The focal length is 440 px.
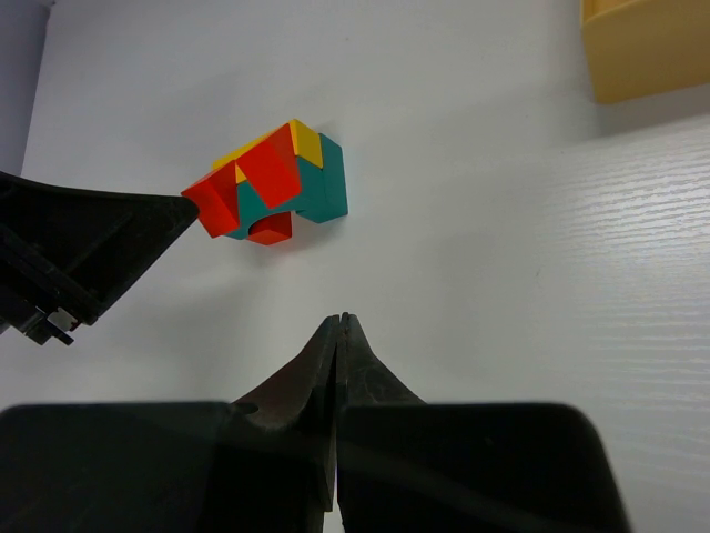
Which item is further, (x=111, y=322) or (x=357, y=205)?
(x=111, y=322)

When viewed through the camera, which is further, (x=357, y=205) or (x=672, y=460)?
(x=357, y=205)

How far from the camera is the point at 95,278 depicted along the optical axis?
209mm

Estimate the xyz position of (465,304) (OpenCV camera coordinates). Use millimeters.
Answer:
(58, 19, 237)

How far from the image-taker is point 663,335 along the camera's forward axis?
0.19m

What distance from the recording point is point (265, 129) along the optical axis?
350 millimetres

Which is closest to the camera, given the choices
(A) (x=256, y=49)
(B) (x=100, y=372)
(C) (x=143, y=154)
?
(A) (x=256, y=49)

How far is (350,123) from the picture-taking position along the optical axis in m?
0.30

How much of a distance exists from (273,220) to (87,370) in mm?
278

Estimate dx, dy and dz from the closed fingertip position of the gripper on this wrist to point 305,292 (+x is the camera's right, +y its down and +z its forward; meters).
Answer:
(-0.030, -0.004, 0.148)

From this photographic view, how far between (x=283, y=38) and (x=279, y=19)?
23mm

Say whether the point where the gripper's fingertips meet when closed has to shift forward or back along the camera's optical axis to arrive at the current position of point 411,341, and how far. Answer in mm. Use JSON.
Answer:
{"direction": "forward", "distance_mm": 101}

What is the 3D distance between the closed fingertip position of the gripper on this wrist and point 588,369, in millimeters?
126

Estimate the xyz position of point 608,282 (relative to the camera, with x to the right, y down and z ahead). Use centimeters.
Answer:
(11.7, 0.6, 20.2)

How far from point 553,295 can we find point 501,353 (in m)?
0.04

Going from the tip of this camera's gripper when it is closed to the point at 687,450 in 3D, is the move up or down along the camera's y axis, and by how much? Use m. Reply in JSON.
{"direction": "down", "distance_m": 0.054}

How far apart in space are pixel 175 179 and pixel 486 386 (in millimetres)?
329

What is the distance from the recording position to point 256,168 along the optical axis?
0.812 feet

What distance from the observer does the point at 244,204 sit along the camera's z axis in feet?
0.89

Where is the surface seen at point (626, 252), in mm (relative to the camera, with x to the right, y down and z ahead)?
(124, -8, 200)

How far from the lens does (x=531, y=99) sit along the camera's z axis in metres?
0.24

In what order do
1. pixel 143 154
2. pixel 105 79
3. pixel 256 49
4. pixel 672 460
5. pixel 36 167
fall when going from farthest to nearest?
pixel 36 167, pixel 105 79, pixel 143 154, pixel 256 49, pixel 672 460

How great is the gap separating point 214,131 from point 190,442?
15.55 inches

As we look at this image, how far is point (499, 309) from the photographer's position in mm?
227

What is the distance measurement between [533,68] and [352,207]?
13.2 centimetres

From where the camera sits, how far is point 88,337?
1.433 feet

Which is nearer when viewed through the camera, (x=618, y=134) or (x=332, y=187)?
(x=618, y=134)
